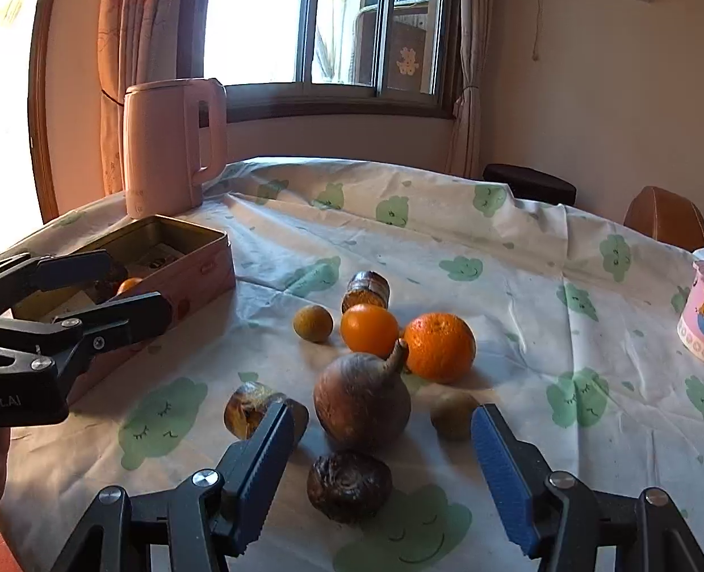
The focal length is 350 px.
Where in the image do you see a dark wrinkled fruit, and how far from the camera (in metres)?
(349, 487), 0.126 metres

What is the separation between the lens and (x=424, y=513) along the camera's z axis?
0.133 m

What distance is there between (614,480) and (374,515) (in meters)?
0.139

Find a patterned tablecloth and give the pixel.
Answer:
[576, 467]

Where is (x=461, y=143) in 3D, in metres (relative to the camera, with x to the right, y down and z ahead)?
(0.727, -0.990, 2.163)

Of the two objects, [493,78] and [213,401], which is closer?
[213,401]

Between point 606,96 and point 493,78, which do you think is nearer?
point 606,96

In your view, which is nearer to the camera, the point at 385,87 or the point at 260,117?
the point at 260,117

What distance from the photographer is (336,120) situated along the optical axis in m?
1.545

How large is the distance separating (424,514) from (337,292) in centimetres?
19.7

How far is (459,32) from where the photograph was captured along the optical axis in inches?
71.74

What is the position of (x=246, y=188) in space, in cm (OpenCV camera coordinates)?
(-16.6, -15.4, 51.4)

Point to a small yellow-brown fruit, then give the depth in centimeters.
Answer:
[313,323], 23.5 centimeters

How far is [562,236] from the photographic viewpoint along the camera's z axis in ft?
1.169

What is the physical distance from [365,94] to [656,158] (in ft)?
6.120

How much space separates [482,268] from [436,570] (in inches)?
11.72

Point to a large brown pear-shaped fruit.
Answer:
(363, 401)

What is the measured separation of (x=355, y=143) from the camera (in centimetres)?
167.9

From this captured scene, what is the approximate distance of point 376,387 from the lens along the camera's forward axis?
152 millimetres

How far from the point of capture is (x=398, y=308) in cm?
27.7

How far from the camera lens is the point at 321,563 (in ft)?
0.364
